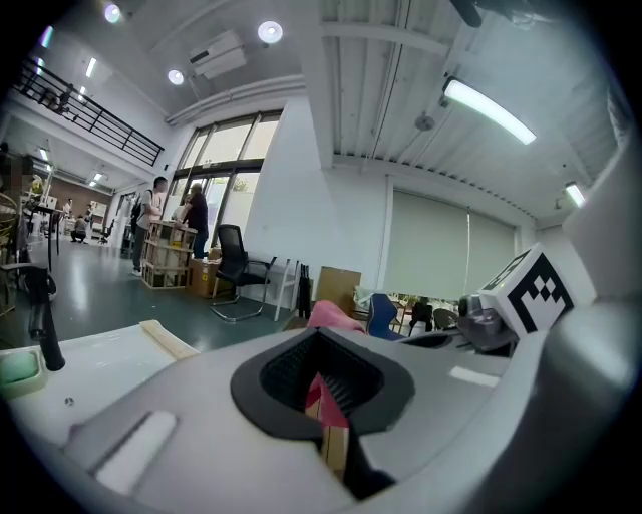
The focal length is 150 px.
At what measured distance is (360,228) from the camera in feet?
7.396

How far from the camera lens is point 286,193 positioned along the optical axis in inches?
95.81

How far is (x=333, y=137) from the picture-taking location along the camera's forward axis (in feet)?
6.288

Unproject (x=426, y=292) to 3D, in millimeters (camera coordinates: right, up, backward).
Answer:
(1867, -664, -2148)

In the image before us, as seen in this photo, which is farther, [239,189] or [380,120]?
[239,189]

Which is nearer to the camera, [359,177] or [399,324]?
[399,324]

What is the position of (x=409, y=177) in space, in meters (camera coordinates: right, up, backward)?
(1.566, 1.253, -2.108)

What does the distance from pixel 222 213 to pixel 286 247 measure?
1.822 m

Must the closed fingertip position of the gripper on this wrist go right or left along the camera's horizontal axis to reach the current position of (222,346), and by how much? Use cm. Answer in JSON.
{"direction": "left", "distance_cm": 68.9}

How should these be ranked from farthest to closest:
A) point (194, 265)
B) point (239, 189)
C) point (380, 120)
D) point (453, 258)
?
1. point (239, 189)
2. point (453, 258)
3. point (194, 265)
4. point (380, 120)

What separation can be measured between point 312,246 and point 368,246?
858 millimetres

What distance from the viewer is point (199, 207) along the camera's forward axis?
1.856 meters

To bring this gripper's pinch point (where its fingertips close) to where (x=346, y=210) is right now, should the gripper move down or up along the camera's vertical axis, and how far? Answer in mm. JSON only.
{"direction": "up", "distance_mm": 724}

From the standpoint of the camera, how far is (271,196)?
2462 millimetres

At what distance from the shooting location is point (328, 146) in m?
1.871

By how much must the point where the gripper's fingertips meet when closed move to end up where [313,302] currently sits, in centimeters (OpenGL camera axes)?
(-3.0, -69.4, -209.3)

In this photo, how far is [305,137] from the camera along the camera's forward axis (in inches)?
98.13

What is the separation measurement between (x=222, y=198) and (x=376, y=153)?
10.366 feet

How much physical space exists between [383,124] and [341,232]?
5.284 feet

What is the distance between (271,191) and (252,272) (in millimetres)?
1431

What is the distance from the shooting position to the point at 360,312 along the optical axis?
193.7 centimetres

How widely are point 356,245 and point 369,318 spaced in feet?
3.870

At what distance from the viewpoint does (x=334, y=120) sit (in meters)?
1.628

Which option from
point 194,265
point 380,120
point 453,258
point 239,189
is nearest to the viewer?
point 380,120

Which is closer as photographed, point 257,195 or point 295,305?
point 295,305

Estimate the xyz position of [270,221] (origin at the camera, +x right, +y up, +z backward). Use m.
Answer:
(-0.738, 0.524, -2.422)

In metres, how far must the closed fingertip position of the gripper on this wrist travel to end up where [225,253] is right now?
1.743
